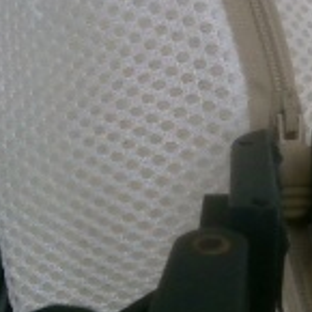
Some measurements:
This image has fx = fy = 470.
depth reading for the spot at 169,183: 98 mm.
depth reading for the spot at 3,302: 245 mm.
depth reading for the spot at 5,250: 124 mm.
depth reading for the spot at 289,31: 106 mm.
